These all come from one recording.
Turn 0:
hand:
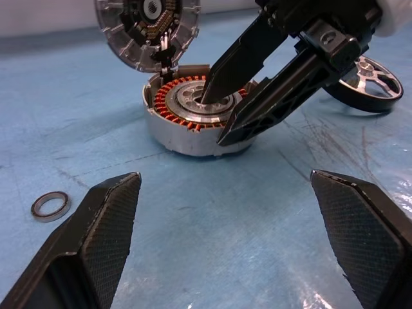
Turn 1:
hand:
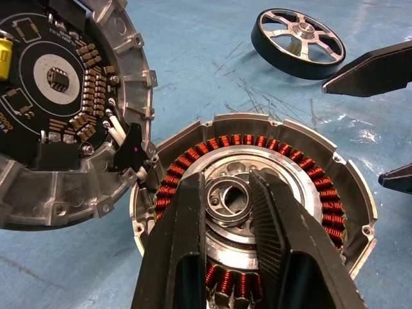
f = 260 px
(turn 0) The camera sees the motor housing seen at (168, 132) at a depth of 6.8 inches.
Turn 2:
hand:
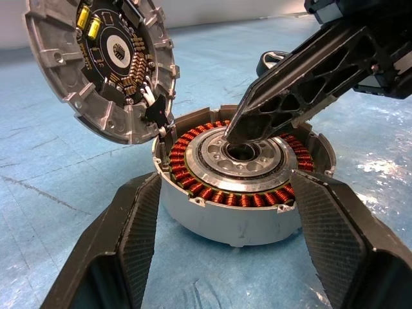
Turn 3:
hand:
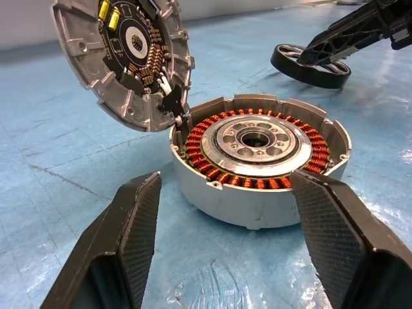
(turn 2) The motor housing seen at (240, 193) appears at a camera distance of 4.5 inches.
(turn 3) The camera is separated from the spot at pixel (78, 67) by 3.9 inches.
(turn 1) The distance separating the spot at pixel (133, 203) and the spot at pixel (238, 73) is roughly 6.4 inches.
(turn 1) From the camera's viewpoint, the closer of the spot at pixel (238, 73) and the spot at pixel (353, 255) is the spot at pixel (353, 255).
